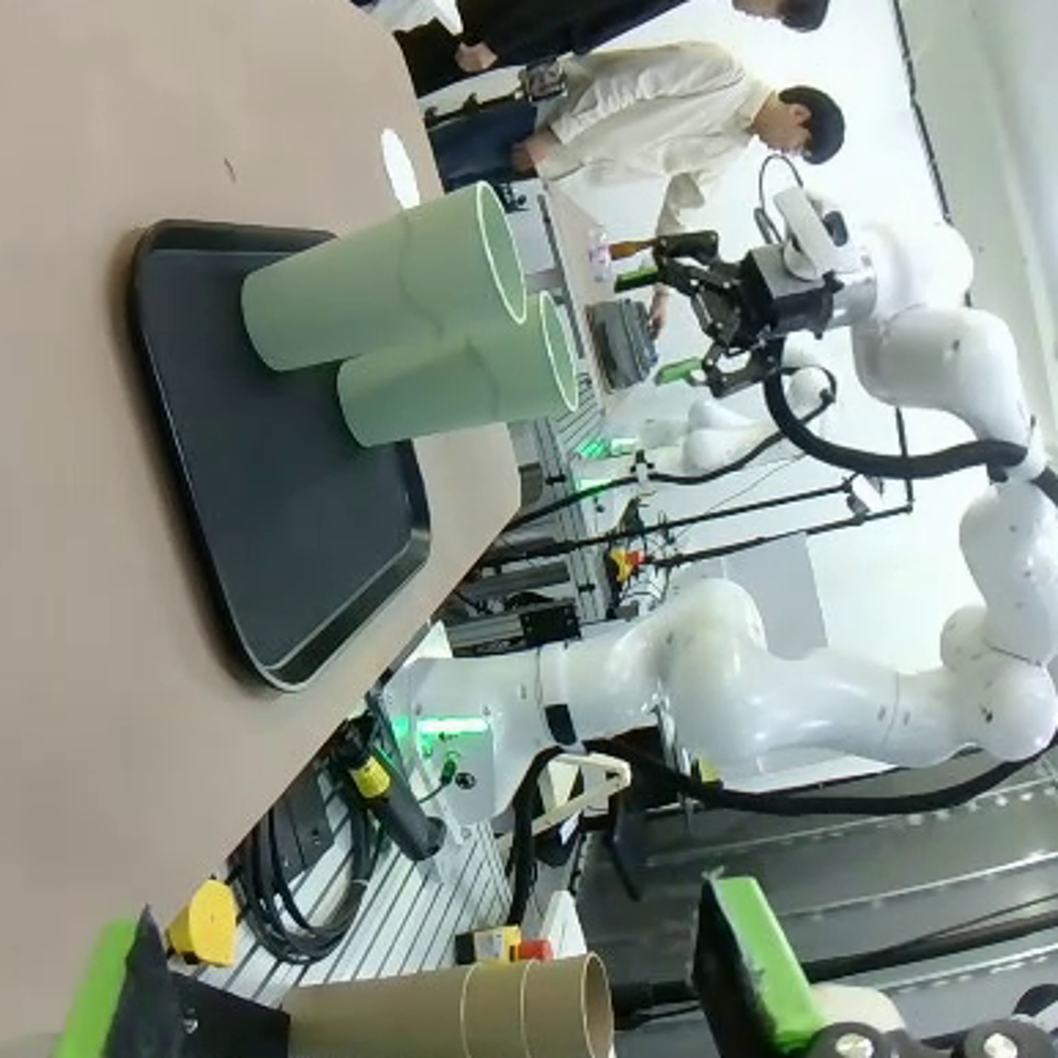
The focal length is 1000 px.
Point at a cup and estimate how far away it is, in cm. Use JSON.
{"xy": [426, 275], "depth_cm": 52.1}
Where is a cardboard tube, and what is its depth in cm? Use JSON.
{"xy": [566, 996], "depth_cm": 64.2}
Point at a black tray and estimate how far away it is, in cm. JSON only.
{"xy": [311, 522], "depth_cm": 62.6}
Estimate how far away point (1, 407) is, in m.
0.36
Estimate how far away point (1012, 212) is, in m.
3.50
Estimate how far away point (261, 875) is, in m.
0.73
